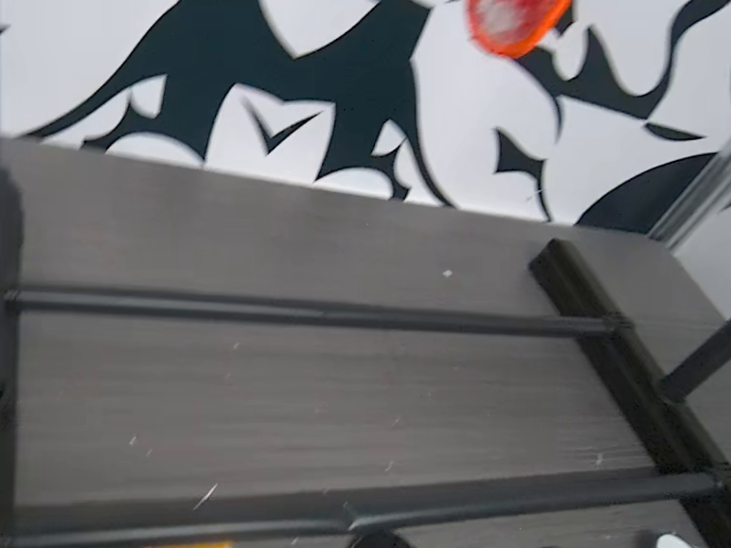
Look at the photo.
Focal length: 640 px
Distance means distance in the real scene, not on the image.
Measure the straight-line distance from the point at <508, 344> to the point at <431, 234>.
14.5 cm
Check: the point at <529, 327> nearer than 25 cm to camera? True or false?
False
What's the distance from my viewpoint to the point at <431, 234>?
69.3 cm
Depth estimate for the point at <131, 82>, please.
56.0 cm
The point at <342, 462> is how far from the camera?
42.6 cm
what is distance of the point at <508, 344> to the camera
60.7 cm
